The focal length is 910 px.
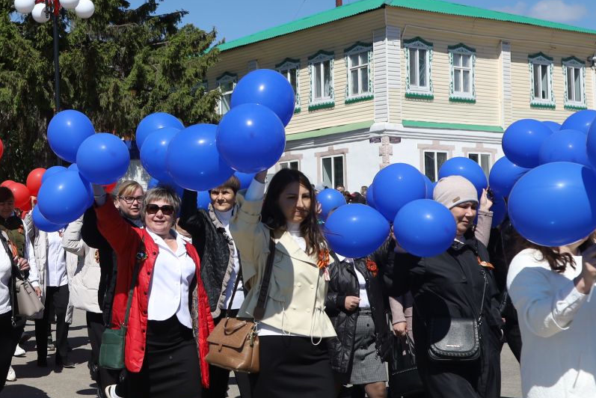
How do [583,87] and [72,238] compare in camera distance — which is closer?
[72,238]

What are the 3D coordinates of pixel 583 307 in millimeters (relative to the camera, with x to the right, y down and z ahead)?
(1073, 412, 3669)

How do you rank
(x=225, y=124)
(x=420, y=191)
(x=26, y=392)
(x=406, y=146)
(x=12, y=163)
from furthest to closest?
(x=406, y=146) → (x=12, y=163) → (x=26, y=392) → (x=420, y=191) → (x=225, y=124)

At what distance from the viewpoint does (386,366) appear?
6628 millimetres

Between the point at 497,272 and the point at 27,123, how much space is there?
18.2 meters

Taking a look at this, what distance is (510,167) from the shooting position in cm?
648

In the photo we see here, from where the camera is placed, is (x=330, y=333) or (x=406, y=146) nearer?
(x=330, y=333)

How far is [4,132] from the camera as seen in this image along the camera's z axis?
22626 millimetres

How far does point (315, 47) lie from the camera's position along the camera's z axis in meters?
32.4

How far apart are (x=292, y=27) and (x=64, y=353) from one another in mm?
24899

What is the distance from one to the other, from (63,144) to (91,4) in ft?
30.6

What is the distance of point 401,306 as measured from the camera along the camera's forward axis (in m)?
6.44

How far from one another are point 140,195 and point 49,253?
4.38 metres

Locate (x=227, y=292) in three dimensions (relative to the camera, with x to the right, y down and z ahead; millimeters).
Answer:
(-428, 566, 5495)

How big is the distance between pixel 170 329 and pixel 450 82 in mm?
27227

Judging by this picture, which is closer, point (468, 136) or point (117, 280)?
point (117, 280)

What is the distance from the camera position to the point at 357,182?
3018 centimetres

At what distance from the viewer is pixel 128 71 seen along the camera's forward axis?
23.3 meters

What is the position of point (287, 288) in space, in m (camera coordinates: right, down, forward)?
(-0.06, 0.45, 4.66)

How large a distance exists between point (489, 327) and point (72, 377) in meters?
5.25

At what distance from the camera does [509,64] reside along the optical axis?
3357 centimetres

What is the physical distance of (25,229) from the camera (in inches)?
362

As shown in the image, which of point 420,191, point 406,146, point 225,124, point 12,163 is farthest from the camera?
point 406,146
